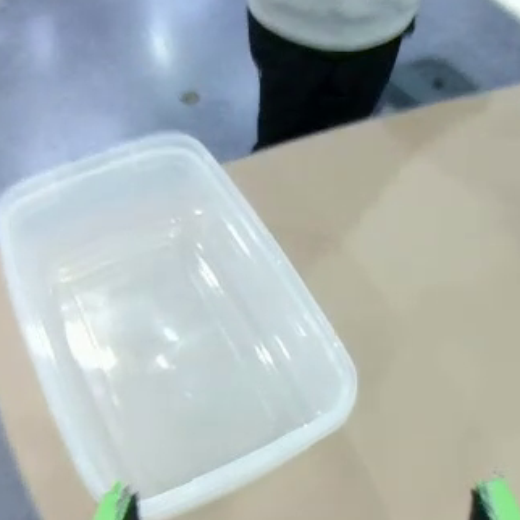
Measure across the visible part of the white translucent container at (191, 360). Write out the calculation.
Actual size ≈ 21.1 cm
Opposite edges: (39, 375), (291, 265)
Size in the image = √((291 - 39)² + (375 - 265)²) = 275 px
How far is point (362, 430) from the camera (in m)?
0.531
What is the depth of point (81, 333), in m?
0.529
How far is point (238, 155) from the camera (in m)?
1.959
